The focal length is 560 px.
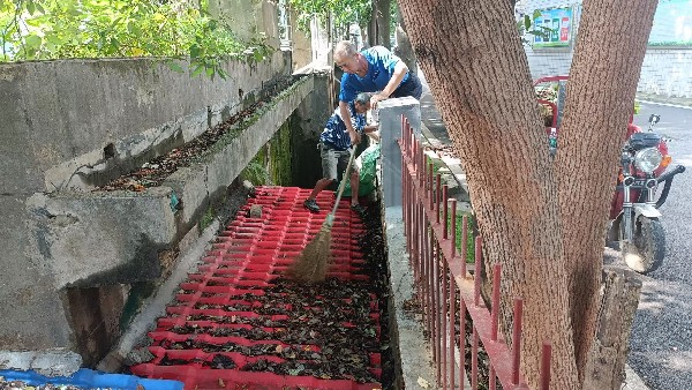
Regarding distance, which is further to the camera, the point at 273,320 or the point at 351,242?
the point at 351,242

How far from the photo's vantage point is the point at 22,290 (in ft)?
8.73

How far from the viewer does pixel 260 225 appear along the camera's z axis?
5.57 m

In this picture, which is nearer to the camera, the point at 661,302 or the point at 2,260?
the point at 2,260

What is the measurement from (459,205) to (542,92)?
3617 mm

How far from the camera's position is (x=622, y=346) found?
1.40 meters

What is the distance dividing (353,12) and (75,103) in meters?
18.2

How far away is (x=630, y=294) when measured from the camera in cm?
138

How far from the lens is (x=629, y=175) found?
5348 millimetres

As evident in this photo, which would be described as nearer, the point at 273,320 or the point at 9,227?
the point at 9,227

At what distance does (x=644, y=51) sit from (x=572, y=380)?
3.93 ft

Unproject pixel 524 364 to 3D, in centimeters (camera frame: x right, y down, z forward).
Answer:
(60, 57, 190)

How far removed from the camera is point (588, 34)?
2062 millimetres

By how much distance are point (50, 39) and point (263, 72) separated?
5089mm

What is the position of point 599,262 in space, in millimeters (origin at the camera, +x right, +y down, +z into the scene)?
(1029, 274, 2271)

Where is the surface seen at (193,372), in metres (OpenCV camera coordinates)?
(-0.80, 0.93, 2.94)

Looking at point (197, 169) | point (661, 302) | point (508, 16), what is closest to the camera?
point (508, 16)

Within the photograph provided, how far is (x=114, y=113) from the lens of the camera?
3.18 meters

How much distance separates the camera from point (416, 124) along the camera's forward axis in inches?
180

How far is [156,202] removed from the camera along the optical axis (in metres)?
2.51

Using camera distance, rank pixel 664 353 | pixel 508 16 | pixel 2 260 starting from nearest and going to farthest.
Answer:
pixel 508 16 → pixel 2 260 → pixel 664 353

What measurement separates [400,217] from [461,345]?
254 cm

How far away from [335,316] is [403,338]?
1.04 metres
